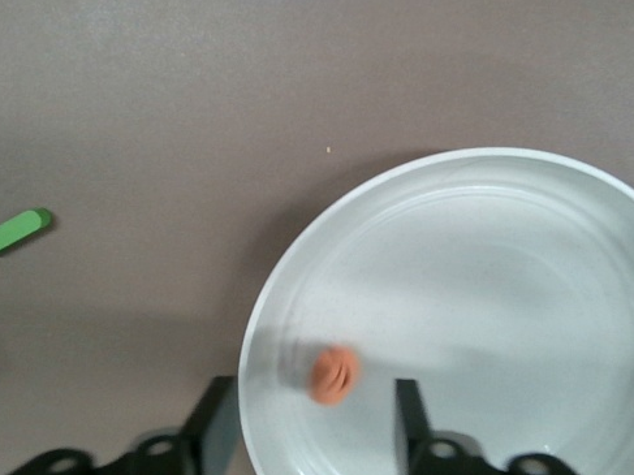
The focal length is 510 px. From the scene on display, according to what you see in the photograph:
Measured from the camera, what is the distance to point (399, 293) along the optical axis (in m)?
0.218

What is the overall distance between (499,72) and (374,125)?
0.056m

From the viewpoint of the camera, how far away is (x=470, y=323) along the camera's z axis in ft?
0.723

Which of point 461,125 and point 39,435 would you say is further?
point 39,435

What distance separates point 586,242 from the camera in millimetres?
206

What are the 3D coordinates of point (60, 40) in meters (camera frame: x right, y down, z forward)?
(-0.102, -0.078, 0.204)

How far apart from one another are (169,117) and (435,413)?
0.174 m

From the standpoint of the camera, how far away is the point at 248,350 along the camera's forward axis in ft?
0.653

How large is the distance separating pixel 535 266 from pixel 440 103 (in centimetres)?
8.2

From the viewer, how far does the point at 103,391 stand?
23.4 cm

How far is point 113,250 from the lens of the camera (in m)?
0.221

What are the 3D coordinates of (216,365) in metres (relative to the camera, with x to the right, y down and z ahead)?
(-0.045, 0.057, 0.231)

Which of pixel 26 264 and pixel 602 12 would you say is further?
pixel 26 264

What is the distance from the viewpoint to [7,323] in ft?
0.750

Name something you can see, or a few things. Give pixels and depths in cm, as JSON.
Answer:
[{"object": "beige plate", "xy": [556, 286], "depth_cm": 21.5}]

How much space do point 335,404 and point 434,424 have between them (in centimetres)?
4.8

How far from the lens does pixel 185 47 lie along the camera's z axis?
20.3cm
